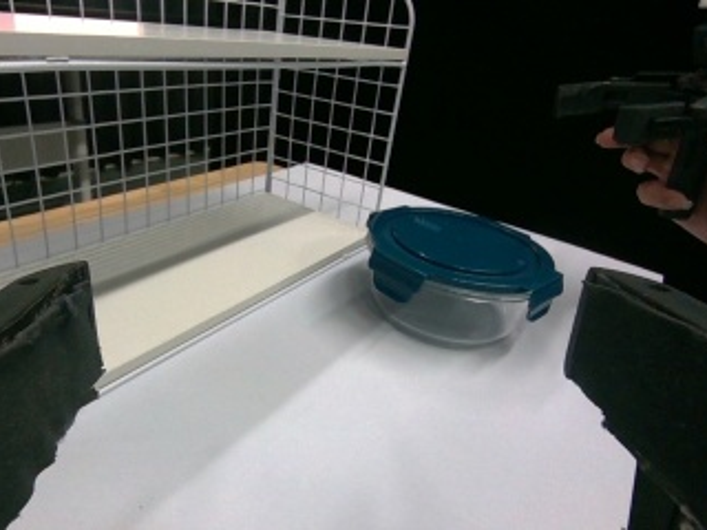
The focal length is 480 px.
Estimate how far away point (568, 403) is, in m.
0.333
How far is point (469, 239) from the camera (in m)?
0.400
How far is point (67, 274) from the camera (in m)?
0.080
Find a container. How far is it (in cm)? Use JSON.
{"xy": [462, 272], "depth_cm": 35.0}
